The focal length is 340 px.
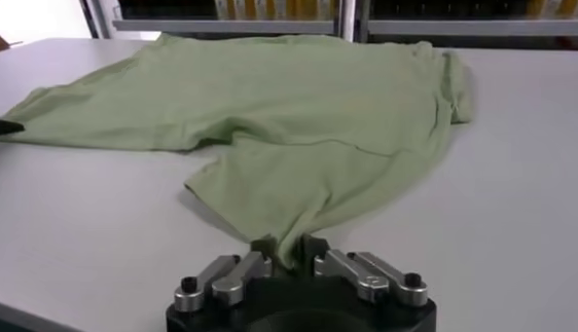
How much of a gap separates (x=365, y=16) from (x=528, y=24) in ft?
1.444

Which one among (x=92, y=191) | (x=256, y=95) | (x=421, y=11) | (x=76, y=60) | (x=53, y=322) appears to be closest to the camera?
(x=53, y=322)

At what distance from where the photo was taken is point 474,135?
0.346 meters

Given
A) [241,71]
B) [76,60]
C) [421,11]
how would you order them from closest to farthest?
1. [241,71]
2. [76,60]
3. [421,11]

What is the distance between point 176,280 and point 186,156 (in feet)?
0.492

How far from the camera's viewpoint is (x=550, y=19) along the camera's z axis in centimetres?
94.8

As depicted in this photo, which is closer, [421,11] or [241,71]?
[241,71]

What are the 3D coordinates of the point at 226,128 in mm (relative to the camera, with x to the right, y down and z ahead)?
(-64, -38, 349)

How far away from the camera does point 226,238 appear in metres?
0.236

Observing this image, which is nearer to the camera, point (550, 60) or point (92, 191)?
point (92, 191)

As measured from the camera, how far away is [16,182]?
1.013 ft

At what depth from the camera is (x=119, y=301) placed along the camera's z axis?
0.198 metres

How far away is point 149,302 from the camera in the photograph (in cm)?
19.6

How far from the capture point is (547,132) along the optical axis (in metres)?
0.348

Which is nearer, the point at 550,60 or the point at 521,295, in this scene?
the point at 521,295

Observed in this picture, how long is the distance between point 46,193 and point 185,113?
6.74 inches

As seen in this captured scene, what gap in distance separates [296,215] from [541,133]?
277mm

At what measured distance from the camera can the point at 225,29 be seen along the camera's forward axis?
3.952ft

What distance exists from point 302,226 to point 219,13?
1157 mm

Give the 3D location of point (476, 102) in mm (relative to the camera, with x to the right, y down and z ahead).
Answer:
(221, -75, 407)

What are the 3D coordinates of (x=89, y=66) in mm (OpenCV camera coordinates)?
(-369, -184, 623)

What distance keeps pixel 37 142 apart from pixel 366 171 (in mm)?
352

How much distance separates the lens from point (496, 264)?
0.214 m
